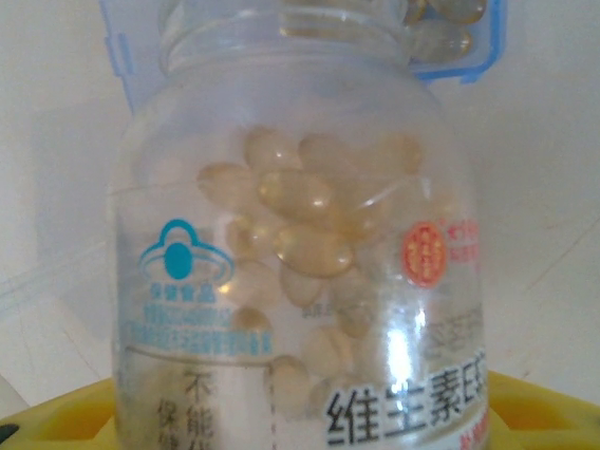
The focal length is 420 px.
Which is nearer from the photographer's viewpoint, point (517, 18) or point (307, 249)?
point (307, 249)

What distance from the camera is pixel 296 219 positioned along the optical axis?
50 millimetres

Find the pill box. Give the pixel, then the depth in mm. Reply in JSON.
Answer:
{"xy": [123, 23], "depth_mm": 148}

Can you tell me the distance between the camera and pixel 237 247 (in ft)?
0.156

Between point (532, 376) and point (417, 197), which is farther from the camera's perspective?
point (532, 376)

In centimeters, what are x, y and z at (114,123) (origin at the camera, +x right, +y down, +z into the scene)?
(-7.8, -4.3, 17.3)

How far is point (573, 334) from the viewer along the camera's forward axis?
0.107m

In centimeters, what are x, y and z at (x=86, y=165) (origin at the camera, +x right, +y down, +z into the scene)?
(-10.2, -2.8, 19.7)

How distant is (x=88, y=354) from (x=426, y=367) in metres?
0.302

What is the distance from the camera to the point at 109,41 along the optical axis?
0.156 meters

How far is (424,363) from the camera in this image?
0.050 m

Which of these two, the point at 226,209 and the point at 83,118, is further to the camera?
the point at 83,118

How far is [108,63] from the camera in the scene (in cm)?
16.1

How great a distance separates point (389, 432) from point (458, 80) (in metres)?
0.081

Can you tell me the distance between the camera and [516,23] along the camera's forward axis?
87mm

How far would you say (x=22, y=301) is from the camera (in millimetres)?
320

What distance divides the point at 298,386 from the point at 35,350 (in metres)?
0.389

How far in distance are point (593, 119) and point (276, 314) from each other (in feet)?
0.272
